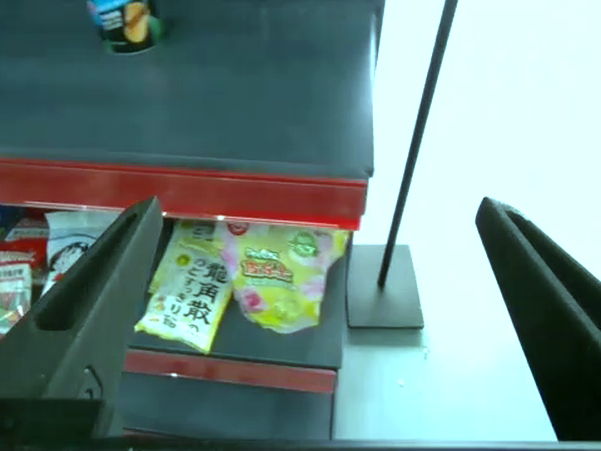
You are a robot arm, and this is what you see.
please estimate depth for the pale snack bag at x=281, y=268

Relative to the camera, the pale snack bag at x=281, y=268 sits at a depth of 22.9 in.

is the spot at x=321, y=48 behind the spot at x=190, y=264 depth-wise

No.

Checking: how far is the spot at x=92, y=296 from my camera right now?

Relative to the camera, the spot at x=92, y=296 sits at a depth of 3.4 in.

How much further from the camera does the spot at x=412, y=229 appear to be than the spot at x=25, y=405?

The distance from the camera to the spot at x=412, y=229 minus the distance to the spot at x=25, y=405 comes out to 52.1 in.

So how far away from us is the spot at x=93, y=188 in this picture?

The spot at x=93, y=188 sits 12.9 in from the camera.

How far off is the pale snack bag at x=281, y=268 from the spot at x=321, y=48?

The actual distance between the spot at x=321, y=48 and the pale snack bag at x=281, y=268 is close to 11.5 in.

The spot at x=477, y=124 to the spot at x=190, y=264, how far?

The straight-line distance between the spot at x=477, y=124 and the spot at x=190, y=264 is 41.4 in.

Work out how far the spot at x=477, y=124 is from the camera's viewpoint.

The spot at x=477, y=124 appears at a camera distance of 52.8 in.

